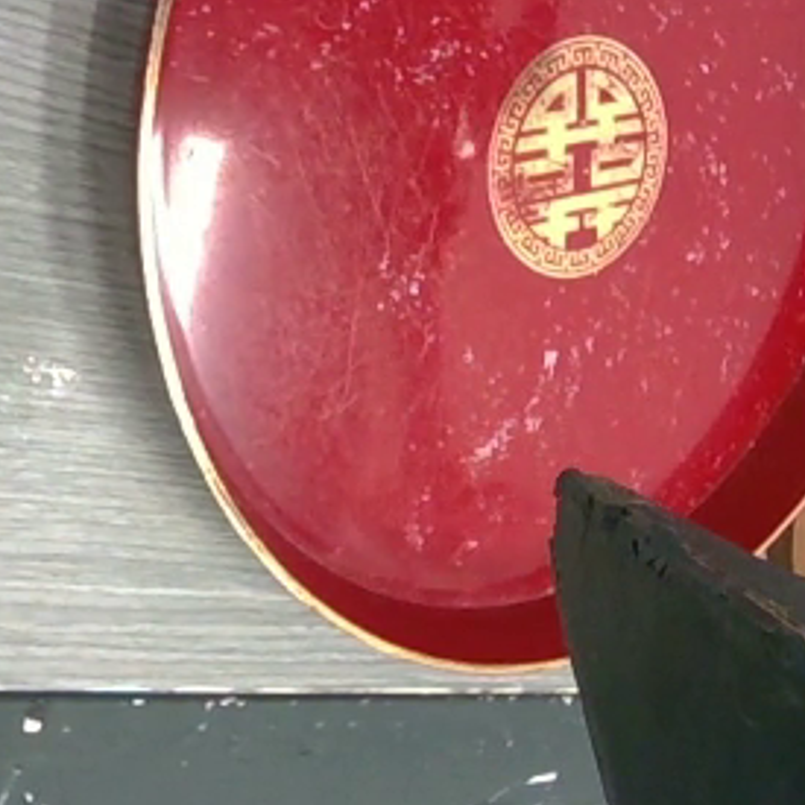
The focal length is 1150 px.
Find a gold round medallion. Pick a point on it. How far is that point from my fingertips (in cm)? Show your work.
Where the fingertips would meet: at (216, 501), depth ~ 14.9 cm
Gold round medallion: at (581, 136), depth ~ 33.4 cm
Forward = object depth - fingertip depth = 33.4 - 14.9 = 18.5 cm
Right of the fingertips ~ 10.2 cm
Down from the fingertips ~ -8.4 cm
Distance = sqrt(forward**2 + right**2 + down**2) = sqrt(18.5**2 + 10.2**2 + (-8.4)**2) = 22.7 cm
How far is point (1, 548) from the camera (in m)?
0.281
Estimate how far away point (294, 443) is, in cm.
31.1
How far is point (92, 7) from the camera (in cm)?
26.1
